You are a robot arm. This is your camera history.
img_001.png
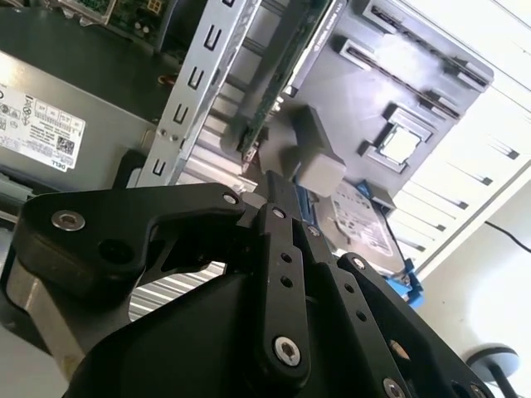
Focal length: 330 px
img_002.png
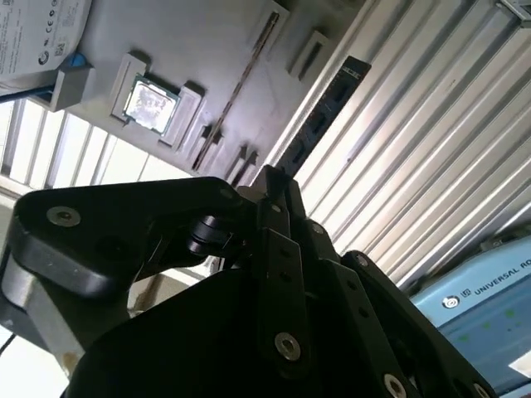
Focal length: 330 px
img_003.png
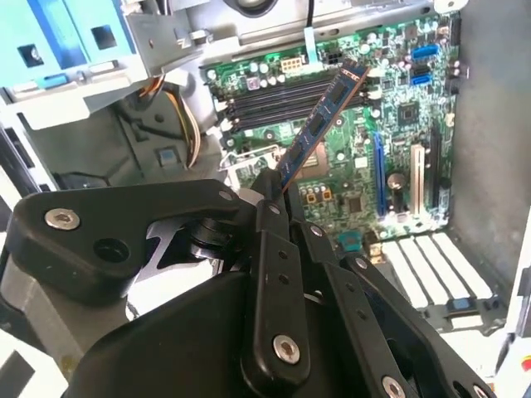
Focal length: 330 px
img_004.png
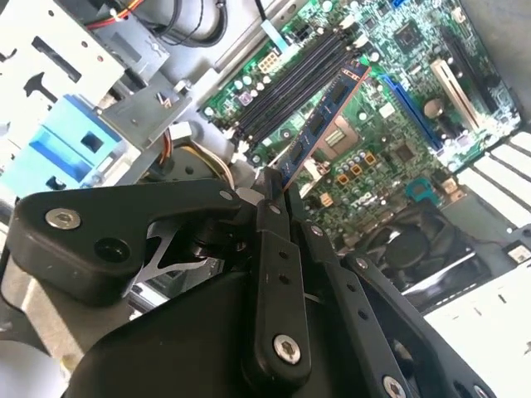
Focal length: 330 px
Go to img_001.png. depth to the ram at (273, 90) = 28 cm
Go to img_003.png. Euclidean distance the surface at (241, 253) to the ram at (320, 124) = 7 cm
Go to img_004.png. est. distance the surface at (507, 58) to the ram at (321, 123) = 27 cm
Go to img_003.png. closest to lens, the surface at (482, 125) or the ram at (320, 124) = the ram at (320, 124)
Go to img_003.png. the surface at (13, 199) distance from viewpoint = 21 cm
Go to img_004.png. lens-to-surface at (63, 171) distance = 21 cm
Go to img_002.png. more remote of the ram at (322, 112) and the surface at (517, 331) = the surface at (517, 331)
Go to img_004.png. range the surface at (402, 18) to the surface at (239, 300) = 32 cm
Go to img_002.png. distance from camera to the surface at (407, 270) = 36 cm
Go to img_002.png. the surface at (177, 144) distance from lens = 28 cm
